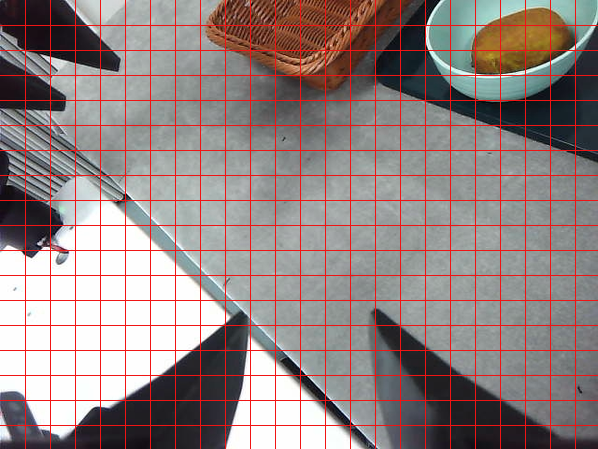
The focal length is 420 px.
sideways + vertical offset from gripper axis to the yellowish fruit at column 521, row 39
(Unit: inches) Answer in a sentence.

Depth aside, aligning with the yellowish fruit at column 521, row 39 needs a move of 6.4 inches right and 3.4 inches up.

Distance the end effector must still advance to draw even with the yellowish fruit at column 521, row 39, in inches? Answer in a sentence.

In the pointing direction, the distance still to close between the jaws and the yellowish fruit at column 521, row 39 is 9.5 inches.

